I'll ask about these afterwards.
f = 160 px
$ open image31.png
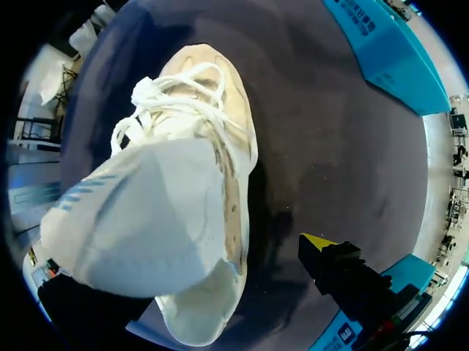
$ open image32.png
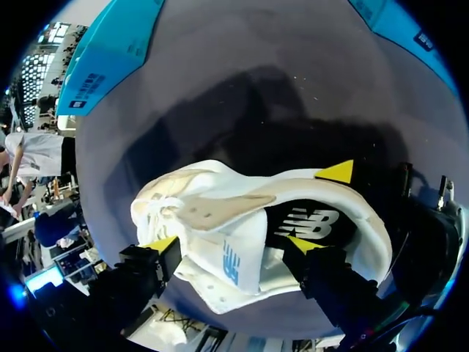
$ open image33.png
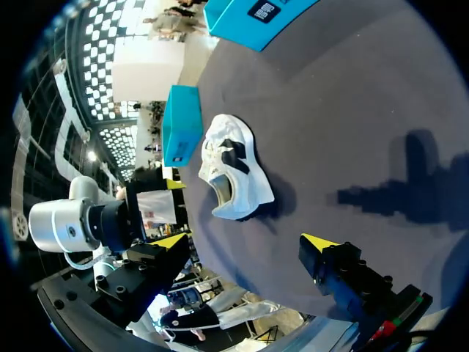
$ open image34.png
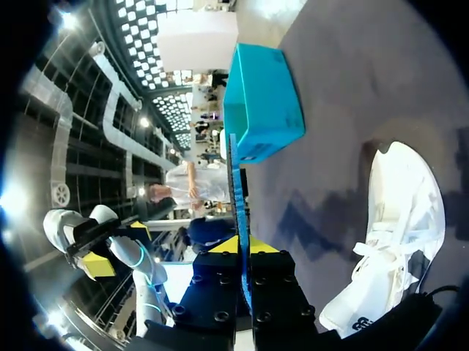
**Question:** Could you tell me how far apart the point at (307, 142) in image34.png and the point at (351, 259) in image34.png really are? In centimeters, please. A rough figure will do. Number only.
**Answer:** 26

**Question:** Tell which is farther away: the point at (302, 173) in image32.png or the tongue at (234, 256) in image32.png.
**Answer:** point at (302, 173) in image32.png

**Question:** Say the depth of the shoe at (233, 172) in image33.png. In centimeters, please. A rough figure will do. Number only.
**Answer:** 30

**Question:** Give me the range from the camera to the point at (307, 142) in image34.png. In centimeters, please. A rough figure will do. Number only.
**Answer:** 32

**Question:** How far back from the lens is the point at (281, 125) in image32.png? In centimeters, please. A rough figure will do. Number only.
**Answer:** 16

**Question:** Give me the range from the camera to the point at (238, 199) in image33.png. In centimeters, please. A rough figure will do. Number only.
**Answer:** 29

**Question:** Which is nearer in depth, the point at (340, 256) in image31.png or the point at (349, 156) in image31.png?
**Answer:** point at (340, 256) in image31.png

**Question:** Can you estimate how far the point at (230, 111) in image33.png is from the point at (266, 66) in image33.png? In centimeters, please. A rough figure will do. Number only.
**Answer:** 18

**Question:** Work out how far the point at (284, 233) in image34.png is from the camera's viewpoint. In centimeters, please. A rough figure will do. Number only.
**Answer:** 47

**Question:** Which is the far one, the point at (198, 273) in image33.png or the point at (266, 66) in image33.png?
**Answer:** point at (198, 273) in image33.png

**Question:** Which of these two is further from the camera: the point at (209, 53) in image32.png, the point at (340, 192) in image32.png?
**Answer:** point at (209, 53) in image32.png

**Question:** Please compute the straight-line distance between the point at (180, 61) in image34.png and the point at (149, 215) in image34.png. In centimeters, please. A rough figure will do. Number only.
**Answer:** 698

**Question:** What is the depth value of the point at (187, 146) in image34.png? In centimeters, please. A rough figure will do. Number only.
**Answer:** 782

